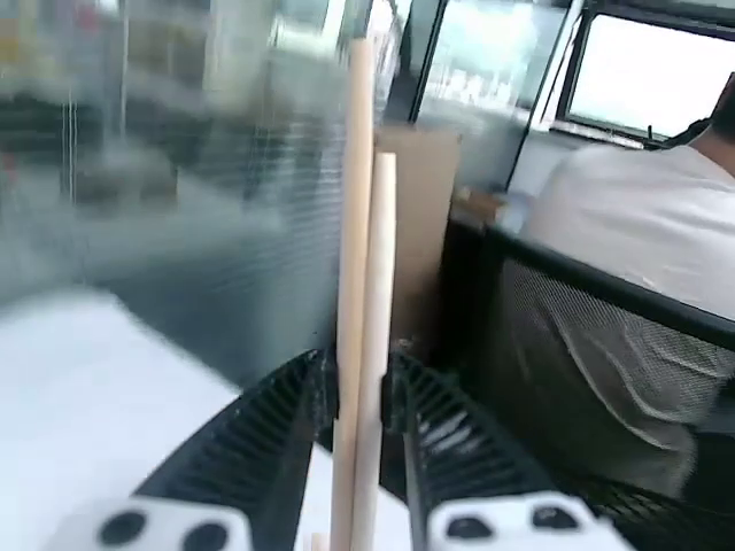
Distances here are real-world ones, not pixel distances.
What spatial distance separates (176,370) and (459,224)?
1.193 m

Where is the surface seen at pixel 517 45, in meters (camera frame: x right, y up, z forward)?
(0.449, 0.749, 1.689)

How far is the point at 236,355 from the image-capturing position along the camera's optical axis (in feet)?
3.538

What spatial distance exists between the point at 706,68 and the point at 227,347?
1.937 metres

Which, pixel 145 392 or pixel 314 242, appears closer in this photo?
pixel 145 392

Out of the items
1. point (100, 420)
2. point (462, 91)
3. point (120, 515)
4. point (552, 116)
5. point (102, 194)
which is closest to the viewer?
point (120, 515)

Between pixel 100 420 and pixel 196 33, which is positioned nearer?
pixel 100 420

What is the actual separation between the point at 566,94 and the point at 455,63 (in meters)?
0.896

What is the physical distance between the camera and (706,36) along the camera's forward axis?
185.9 cm

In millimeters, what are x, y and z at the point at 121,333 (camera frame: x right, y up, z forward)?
(-317, -71, 638)

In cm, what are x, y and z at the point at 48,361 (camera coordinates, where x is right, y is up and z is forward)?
(-36.2, -9.3, 56.9)

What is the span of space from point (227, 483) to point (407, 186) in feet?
3.930

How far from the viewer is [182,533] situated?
0.071 m

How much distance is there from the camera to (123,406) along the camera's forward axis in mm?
533

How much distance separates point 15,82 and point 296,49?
47.0cm

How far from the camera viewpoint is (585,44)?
2.032 meters

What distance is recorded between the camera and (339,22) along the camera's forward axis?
992mm

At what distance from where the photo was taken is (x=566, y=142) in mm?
2084

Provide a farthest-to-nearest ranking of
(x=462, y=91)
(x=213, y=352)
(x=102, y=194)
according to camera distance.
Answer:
1. (x=462, y=91)
2. (x=213, y=352)
3. (x=102, y=194)

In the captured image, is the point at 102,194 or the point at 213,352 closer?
the point at 102,194

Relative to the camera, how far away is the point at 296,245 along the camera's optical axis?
1.132 meters

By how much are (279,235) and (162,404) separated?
1.879 feet

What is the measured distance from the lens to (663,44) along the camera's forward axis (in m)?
1.923
